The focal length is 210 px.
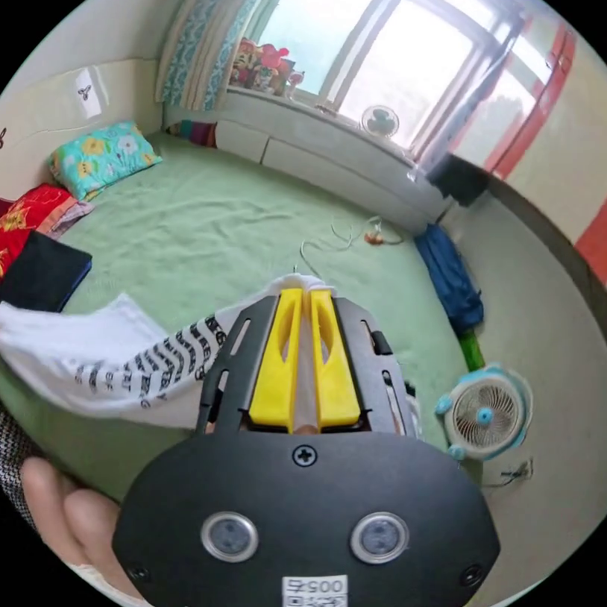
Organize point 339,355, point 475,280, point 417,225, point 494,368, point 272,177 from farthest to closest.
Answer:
point 417,225 > point 272,177 > point 475,280 > point 494,368 > point 339,355

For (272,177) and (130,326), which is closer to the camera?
(130,326)

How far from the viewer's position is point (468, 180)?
73.7cm

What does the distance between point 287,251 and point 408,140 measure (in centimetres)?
130.1

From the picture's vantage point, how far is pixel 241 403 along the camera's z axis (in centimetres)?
6.3

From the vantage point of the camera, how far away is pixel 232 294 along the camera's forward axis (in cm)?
51.3

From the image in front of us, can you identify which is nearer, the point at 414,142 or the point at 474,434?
the point at 474,434

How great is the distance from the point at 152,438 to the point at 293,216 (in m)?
0.882

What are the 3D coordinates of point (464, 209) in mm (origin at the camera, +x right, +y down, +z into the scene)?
(998, -575, 974)

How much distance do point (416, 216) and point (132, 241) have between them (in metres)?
1.491

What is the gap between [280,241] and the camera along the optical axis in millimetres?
728

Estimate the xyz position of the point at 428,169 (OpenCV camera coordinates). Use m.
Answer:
(0.621, -0.667, 0.797)

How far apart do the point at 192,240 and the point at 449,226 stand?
56.35 inches

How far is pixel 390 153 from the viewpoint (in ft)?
3.071

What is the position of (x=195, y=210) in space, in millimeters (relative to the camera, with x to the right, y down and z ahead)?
(-390, -328, 649)

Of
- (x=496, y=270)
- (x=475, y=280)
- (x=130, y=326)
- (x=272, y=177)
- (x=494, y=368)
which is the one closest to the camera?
(x=130, y=326)

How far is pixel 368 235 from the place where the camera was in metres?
0.950

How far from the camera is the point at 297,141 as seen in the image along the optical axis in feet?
3.177

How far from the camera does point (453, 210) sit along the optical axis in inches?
42.12

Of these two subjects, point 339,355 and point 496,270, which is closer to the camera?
point 339,355

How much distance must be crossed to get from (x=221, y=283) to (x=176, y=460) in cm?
52.2

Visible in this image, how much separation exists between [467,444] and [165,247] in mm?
1019

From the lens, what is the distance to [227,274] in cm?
54.8
